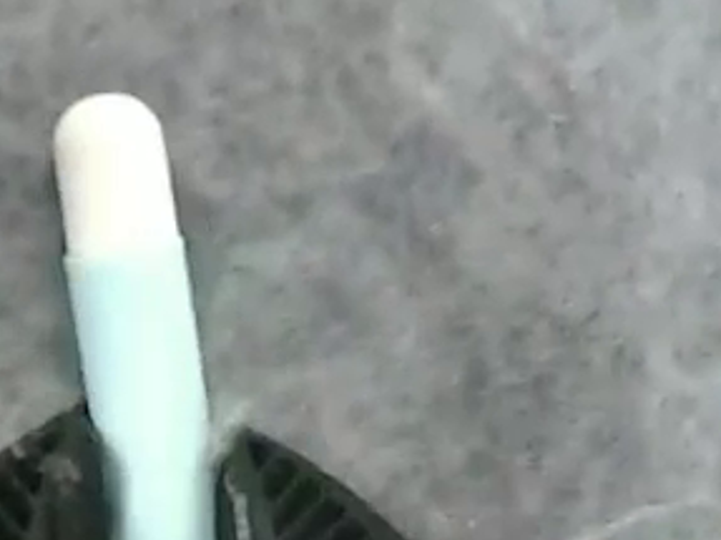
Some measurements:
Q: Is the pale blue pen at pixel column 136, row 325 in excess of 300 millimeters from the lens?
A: no
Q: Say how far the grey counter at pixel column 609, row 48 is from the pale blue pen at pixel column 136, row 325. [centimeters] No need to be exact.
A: 7
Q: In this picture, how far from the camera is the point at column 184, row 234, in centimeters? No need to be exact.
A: 14
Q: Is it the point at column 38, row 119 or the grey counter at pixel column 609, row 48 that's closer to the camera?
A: point at column 38, row 119
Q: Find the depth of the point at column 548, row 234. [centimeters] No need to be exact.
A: 15
